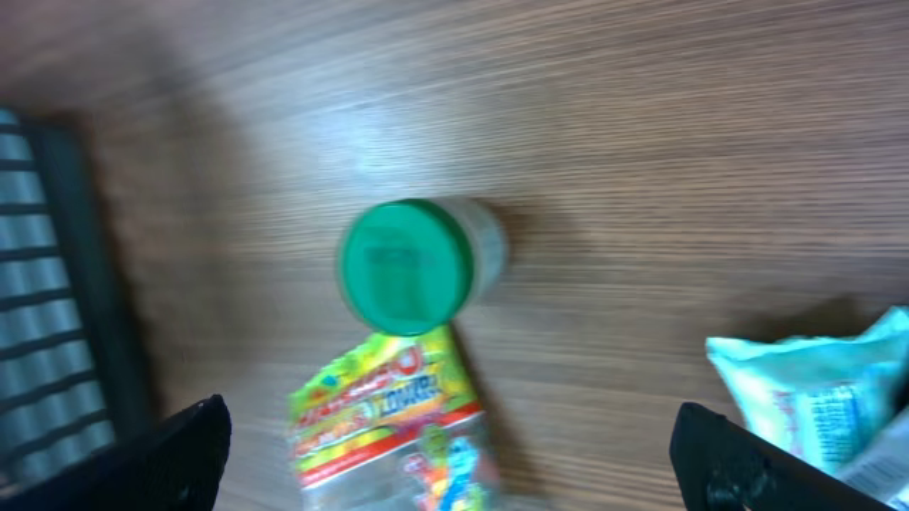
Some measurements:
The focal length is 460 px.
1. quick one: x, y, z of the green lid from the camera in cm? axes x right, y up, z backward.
(-2.1, -0.3, -21.9)
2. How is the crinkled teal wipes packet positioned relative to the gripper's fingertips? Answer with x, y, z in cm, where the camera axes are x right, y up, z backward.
(16.5, -2.5, -11.2)
